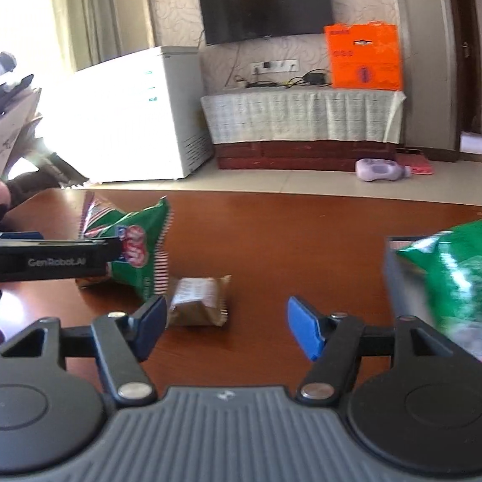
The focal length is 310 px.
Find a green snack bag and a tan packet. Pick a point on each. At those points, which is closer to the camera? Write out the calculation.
Green snack bag: at (141, 267), depth ≈ 27.8 cm
Tan packet: at (200, 299), depth ≈ 24.9 cm
Compare the depths: 24.9 < 27.8
Answer: tan packet
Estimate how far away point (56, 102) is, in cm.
194.6
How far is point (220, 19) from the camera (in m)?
1.870
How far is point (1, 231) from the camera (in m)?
0.524
